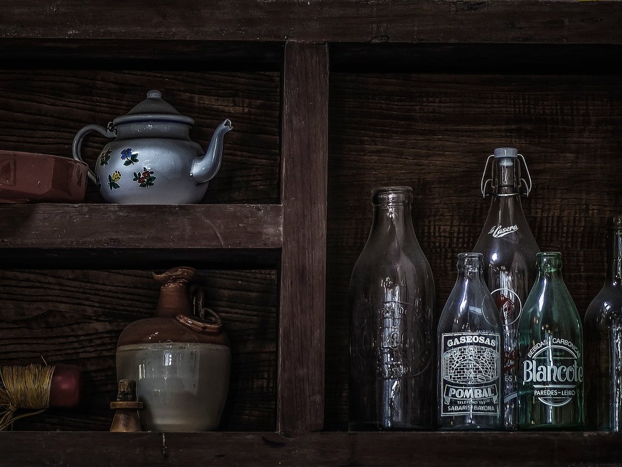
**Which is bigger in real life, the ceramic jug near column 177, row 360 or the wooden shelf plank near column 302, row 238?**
wooden shelf plank

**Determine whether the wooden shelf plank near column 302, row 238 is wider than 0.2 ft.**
no

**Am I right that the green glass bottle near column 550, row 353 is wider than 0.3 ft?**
no

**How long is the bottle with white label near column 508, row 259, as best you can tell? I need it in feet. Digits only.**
1

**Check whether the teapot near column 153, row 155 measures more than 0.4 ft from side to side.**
yes

